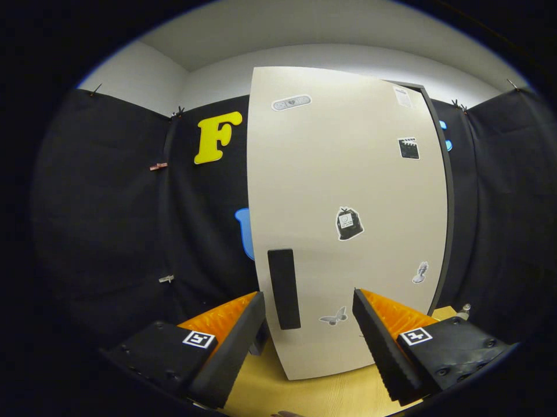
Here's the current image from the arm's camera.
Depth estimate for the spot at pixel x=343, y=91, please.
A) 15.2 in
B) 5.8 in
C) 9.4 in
C)
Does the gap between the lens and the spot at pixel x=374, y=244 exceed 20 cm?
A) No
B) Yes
B)
